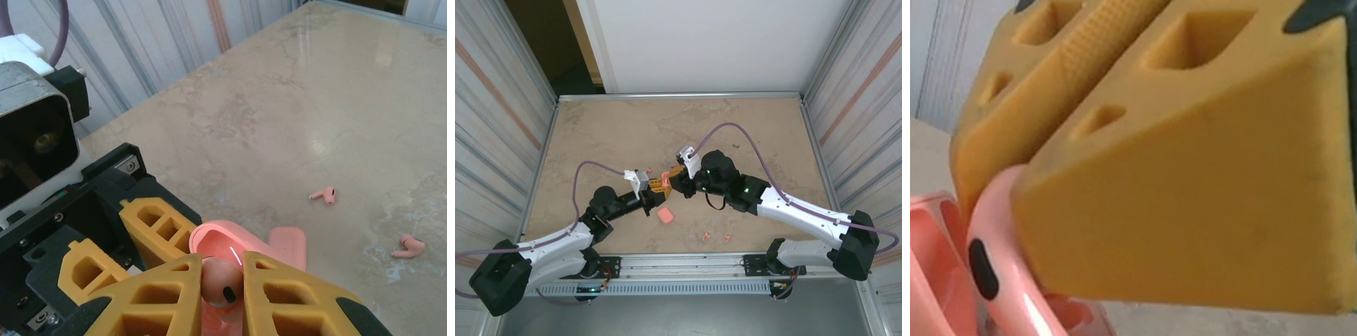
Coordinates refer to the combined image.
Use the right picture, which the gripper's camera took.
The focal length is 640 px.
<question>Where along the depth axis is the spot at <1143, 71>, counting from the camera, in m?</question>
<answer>0.077 m</answer>
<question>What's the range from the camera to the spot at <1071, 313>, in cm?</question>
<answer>8.2 cm</answer>
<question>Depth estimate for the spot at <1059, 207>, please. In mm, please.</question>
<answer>72 mm</answer>
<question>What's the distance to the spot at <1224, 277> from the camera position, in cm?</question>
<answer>7.4 cm</answer>
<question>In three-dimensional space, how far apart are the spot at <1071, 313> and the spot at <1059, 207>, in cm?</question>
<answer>1.7 cm</answer>
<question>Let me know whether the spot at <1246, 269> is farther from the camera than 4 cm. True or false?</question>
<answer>True</answer>
